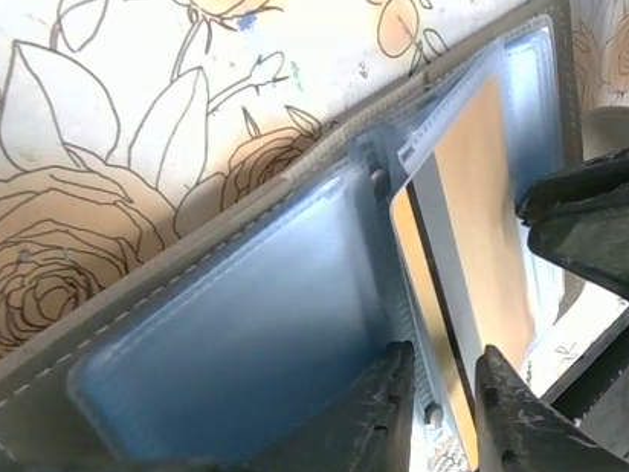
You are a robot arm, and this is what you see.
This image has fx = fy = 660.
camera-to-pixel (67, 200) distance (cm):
10.0
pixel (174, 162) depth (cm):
10.9
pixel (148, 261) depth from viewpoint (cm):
11.0
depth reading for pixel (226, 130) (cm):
11.3
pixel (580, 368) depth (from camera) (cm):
26.2
